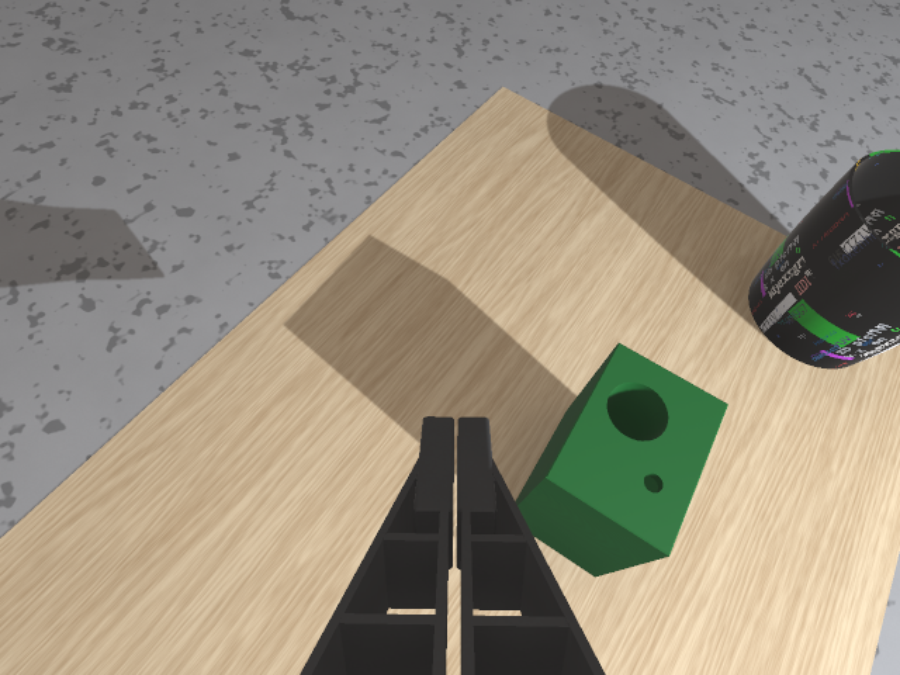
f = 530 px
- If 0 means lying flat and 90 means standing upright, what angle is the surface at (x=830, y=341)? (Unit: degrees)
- 86 deg
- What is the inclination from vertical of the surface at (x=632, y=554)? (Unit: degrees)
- 0 deg
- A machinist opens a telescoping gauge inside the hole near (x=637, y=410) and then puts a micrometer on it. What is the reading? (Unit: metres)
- 0.02 metres
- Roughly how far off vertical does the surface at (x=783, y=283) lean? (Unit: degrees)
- 4 deg
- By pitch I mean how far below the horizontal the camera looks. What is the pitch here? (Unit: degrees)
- 61 deg
